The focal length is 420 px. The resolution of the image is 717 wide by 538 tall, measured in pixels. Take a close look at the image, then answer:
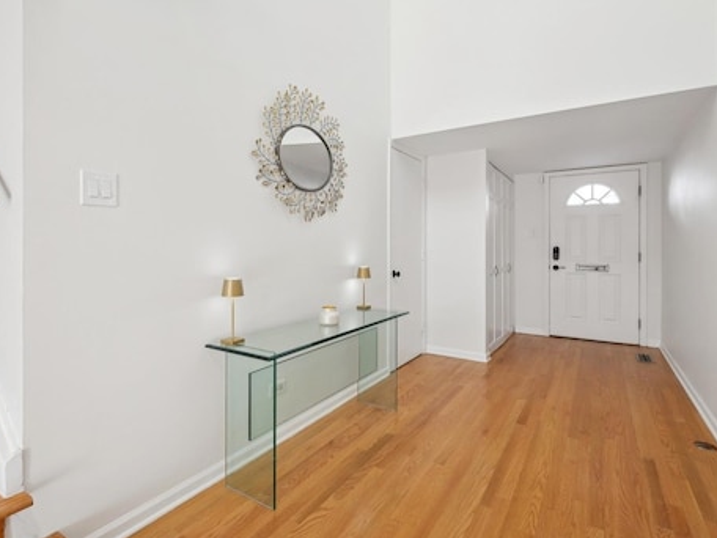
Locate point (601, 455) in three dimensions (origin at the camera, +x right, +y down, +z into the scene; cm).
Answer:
(138, 105, 255)

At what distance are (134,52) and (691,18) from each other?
330cm

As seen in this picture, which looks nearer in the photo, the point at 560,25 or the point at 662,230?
the point at 560,25

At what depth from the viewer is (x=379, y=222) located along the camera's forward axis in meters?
3.69

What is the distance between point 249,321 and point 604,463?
2120 millimetres

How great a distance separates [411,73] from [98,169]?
2925 millimetres

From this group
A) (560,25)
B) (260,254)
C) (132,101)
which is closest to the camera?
(132,101)

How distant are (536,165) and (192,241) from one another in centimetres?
454

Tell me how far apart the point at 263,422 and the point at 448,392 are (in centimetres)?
193

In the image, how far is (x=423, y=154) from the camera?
450 cm

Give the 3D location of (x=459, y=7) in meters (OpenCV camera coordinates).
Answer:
(0.85, -2.21, 3.44)

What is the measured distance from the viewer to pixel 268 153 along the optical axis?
7.92ft

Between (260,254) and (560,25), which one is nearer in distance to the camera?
(260,254)

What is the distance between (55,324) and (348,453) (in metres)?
1.69

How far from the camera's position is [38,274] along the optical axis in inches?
56.2

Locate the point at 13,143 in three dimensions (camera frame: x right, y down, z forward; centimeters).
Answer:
(-124, -45, 140)

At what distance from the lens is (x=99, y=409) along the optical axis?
1.64 m

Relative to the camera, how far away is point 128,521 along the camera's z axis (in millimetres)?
1757

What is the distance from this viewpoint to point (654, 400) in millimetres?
3433

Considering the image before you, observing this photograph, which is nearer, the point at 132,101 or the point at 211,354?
the point at 132,101

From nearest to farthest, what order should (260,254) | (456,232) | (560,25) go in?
(260,254)
(560,25)
(456,232)

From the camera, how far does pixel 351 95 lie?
3.24 metres

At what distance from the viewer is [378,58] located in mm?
3594
